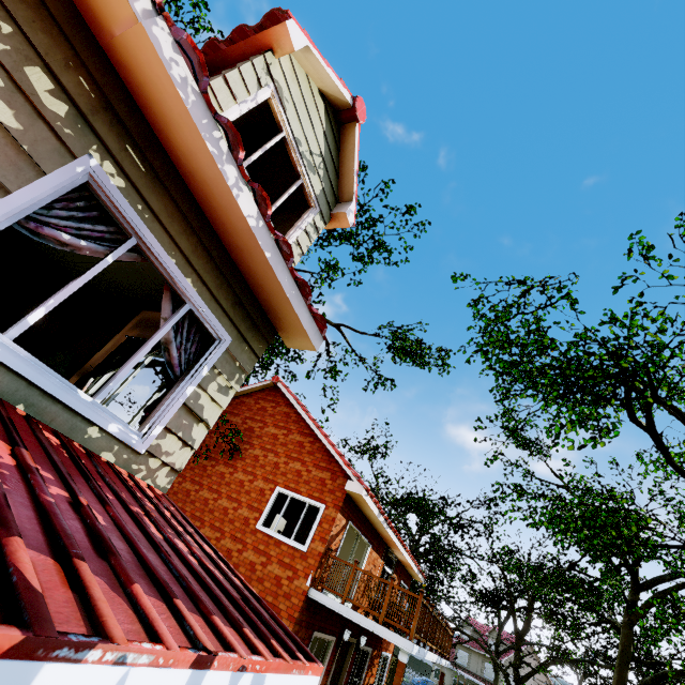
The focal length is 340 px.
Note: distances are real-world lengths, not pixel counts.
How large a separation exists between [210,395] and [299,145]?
11.0 feet

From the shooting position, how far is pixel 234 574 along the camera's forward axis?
2557 mm

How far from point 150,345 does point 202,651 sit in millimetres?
2441

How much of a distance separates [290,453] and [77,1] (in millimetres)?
12208

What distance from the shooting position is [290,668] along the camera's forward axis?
1.76 meters

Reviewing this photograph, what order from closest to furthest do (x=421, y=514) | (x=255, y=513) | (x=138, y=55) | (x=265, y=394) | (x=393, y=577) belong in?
(x=138, y=55) < (x=393, y=577) < (x=255, y=513) < (x=265, y=394) < (x=421, y=514)

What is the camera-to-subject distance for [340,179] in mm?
5383

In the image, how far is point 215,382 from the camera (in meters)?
3.70

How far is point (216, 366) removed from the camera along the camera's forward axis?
3682 mm

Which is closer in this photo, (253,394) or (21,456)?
(21,456)

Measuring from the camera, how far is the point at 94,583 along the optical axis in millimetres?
1126

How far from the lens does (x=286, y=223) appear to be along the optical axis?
549 centimetres

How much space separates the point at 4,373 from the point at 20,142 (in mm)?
1466

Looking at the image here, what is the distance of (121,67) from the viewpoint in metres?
2.56

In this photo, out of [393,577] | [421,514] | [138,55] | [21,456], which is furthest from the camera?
[421,514]

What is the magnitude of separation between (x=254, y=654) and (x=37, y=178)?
3074mm

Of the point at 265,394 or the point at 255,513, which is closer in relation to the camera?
the point at 255,513

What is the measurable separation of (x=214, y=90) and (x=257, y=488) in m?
11.8

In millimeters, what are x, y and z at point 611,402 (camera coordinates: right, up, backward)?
(6306, -1417, -8023)

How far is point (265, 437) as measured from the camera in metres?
13.6

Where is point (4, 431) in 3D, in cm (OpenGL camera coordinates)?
(-176, -47, -179)

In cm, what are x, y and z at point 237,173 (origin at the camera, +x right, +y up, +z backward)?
(-94, 150, -305)

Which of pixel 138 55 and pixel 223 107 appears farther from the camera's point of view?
pixel 223 107
